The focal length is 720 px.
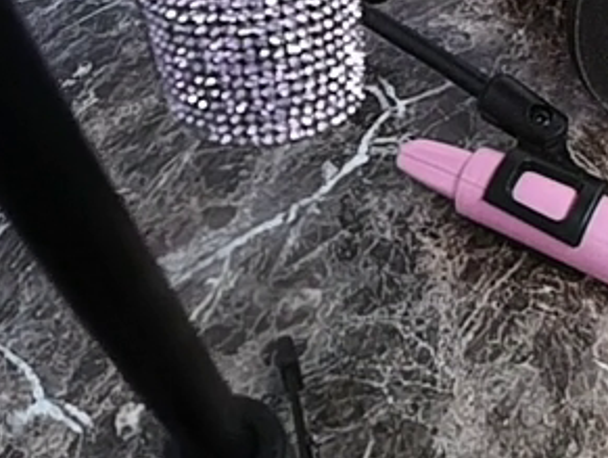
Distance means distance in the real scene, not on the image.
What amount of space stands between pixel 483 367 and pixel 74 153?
0.816 ft

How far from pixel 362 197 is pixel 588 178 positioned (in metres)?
0.11

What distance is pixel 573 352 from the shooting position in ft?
0.91

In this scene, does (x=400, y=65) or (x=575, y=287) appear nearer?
(x=575, y=287)

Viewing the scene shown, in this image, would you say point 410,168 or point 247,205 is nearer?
point 410,168

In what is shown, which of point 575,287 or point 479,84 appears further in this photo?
point 479,84

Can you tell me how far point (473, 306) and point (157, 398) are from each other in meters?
0.24

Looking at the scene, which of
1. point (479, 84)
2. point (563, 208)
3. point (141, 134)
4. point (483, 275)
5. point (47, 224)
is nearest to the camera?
point (47, 224)

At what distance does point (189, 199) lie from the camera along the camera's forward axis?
357mm

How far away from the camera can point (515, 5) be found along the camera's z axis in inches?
17.00

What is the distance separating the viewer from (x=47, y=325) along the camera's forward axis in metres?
0.32

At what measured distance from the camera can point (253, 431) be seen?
0.10 m

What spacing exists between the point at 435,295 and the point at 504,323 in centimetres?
3.2

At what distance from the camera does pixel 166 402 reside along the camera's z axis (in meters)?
0.08

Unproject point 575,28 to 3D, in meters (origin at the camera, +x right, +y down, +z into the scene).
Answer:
(0.129, -0.092, 0.312)

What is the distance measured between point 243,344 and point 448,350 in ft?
0.28

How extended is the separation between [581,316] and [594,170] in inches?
3.39

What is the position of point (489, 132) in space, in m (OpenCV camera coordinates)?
(0.097, -0.049, 0.361)

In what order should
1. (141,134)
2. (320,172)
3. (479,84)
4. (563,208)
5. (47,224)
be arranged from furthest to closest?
(141,134) → (320,172) → (479,84) → (563,208) → (47,224)

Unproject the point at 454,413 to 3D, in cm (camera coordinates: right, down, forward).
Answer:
(5.9, 7.0, 26.7)

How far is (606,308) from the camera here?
0.940 feet

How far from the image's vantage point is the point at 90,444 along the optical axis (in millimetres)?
274

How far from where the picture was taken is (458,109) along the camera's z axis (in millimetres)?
376
